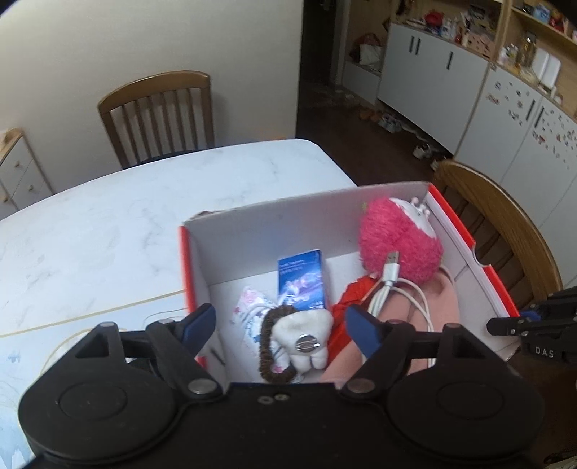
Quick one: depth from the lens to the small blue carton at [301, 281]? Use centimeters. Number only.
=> 27.2
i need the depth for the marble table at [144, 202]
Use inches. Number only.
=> 15.4
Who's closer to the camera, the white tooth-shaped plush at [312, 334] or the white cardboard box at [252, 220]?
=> white tooth-shaped plush
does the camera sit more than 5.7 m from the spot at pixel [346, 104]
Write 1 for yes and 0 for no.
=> 0
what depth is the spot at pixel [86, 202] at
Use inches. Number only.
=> 15.3
